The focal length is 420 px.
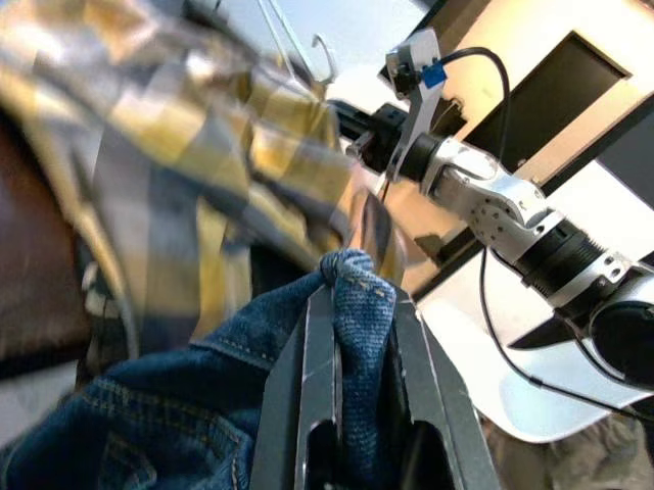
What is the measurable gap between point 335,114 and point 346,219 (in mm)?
154

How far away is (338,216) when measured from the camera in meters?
0.366

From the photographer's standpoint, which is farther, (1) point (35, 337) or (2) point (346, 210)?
(2) point (346, 210)

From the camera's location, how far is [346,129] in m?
0.465

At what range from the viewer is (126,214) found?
264 mm

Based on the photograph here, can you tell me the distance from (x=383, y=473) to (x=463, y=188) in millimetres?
337

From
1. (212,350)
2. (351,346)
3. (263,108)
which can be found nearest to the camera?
(351,346)

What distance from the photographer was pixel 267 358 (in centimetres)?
10.1

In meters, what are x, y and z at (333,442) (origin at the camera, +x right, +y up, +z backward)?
(0.001, -0.030, -0.061)

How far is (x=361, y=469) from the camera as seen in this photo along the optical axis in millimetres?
67

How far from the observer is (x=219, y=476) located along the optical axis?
9.5 centimetres

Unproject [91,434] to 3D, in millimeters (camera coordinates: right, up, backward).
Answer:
(-62, -50, -108)

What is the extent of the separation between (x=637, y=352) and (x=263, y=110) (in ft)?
1.330

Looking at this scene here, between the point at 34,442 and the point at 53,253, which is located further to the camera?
the point at 53,253

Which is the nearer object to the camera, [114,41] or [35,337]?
[35,337]

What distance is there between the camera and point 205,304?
0.895 ft

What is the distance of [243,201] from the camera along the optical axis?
0.320 m

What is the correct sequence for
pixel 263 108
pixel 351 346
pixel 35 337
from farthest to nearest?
pixel 263 108, pixel 35 337, pixel 351 346

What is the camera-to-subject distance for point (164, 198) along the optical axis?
289mm

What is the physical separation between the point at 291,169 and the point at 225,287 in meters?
0.150

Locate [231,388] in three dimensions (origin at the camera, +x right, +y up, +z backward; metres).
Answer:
(-0.024, -0.036, -0.102)

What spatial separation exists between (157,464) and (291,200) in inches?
11.25

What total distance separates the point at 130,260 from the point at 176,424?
0.174 metres
